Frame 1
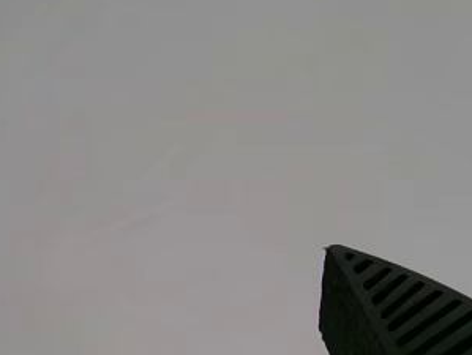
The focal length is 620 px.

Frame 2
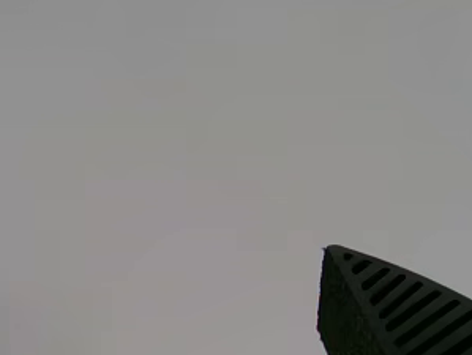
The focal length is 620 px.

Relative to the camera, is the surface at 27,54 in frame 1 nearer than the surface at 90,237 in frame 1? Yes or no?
Yes
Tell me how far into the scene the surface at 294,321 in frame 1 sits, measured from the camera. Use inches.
24.6 in
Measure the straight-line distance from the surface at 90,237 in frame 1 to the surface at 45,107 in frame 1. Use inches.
5.3 in
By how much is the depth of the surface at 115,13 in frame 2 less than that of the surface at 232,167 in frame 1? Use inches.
2.9 in
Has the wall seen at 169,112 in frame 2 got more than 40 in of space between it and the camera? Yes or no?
No
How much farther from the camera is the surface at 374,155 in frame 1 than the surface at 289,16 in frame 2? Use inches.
2.7 in
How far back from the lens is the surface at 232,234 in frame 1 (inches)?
22.2 in
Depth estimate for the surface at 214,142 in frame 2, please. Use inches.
20.1 in
